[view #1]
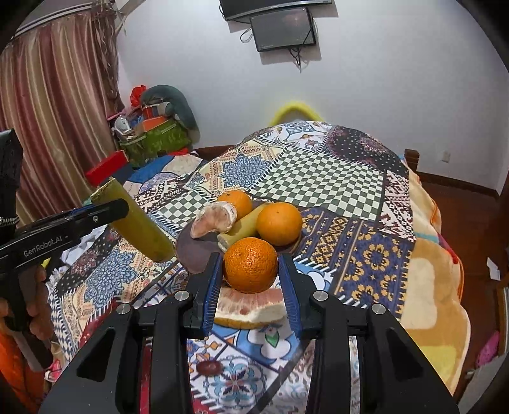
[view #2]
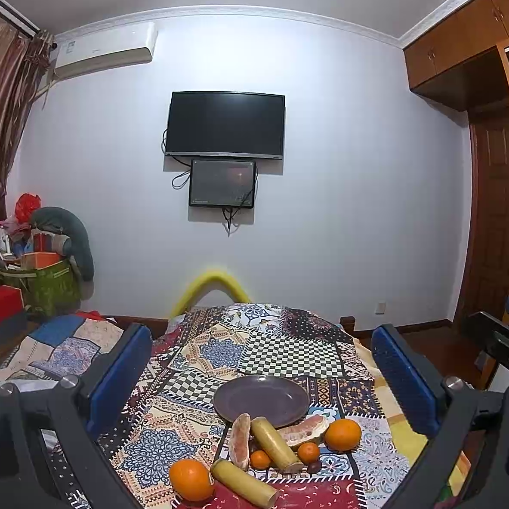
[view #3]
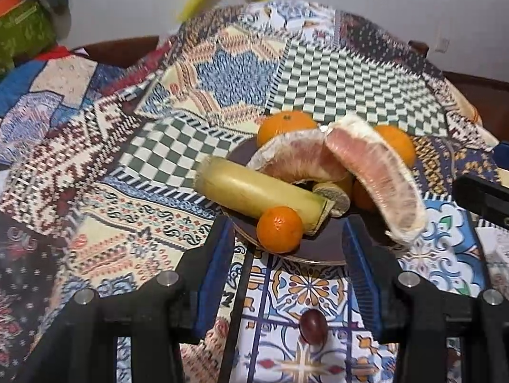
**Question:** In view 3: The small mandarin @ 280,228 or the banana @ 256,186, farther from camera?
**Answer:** The banana.

